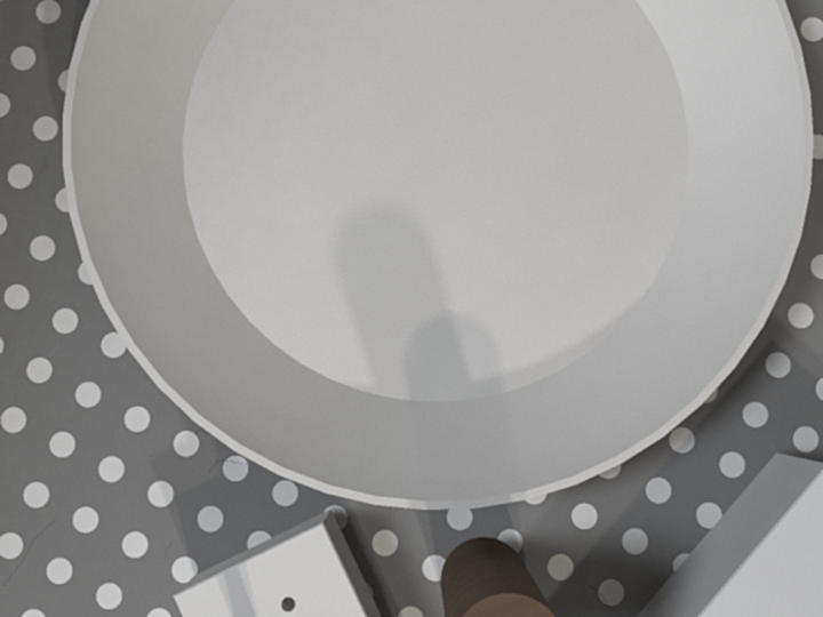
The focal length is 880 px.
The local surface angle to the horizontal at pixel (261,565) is 0 deg.
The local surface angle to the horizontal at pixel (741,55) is 37 deg.
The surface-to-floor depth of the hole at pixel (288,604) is 0.5 centimetres.
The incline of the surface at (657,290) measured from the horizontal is 35 deg.
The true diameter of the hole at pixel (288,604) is 0.4 centimetres.
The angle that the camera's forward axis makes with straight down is 4 deg.
